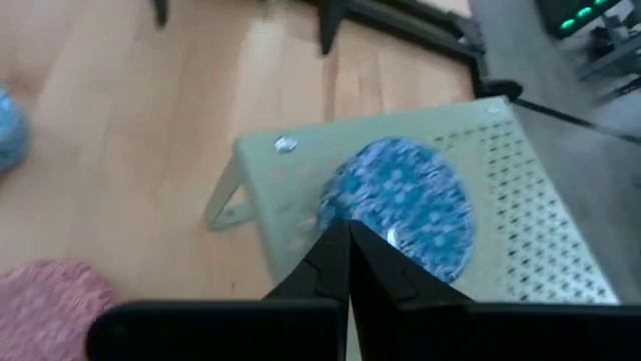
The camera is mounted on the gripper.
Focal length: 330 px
measured depth of the point at 399,132: 191 millimetres
the point at 372,54 or the blue tin located at 402,205 in front: the blue tin located at 402,205
sensor-to-point at 19,116 distance: 210 millimetres
viewer distance to the point at 393,122: 191 millimetres
the point at 353,126 depth estimate: 177 millimetres
depth reading for the point at 331,248: 82 millimetres
depth of the point at 551,34: 2723 millimetres
the point at 353,126 to the point at 19,116 straight line: 216 millimetres
